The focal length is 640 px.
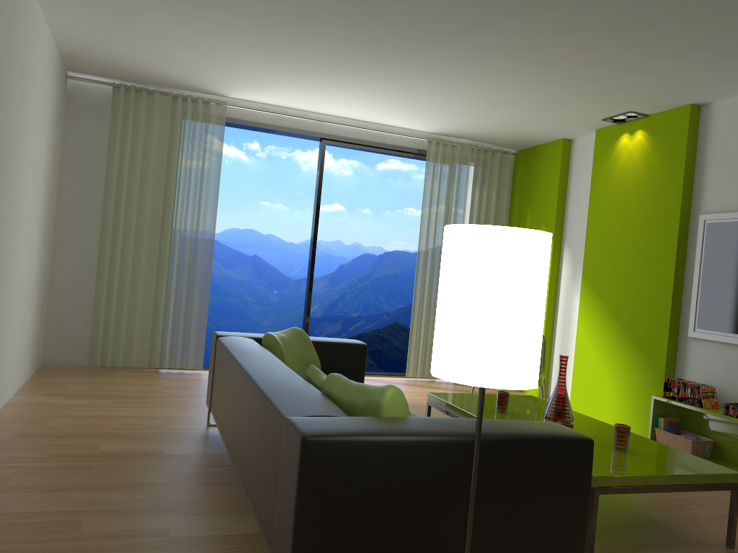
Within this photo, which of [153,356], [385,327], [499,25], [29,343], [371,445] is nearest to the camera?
[371,445]

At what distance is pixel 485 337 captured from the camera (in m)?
1.56

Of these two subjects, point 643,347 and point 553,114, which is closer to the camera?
point 643,347

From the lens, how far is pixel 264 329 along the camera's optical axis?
12.7 metres

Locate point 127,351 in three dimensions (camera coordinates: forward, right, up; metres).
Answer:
(5.91, -2.23, -0.69)

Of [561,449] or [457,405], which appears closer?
[561,449]

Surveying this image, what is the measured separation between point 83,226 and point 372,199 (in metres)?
7.66

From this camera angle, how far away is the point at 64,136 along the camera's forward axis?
5760 mm

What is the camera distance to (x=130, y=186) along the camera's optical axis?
5861 millimetres

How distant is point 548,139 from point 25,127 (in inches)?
187

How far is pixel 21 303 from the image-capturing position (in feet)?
14.8

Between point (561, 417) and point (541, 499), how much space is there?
1476mm

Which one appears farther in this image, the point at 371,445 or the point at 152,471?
the point at 152,471

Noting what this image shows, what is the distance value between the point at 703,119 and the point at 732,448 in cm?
246

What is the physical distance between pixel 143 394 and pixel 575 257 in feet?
13.6

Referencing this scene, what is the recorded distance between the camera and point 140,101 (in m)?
5.84

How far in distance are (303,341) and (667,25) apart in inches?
110

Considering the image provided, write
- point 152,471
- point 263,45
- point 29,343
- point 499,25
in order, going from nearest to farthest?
point 152,471, point 499,25, point 263,45, point 29,343

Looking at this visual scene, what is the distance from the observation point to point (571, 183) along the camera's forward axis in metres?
6.43

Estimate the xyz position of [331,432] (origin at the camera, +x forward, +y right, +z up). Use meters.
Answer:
(1.85, -0.11, -0.45)

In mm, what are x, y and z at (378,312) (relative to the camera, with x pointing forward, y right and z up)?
(12923, 197, -721)

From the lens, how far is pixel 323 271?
12.9 meters

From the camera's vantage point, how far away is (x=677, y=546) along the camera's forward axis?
2.89m
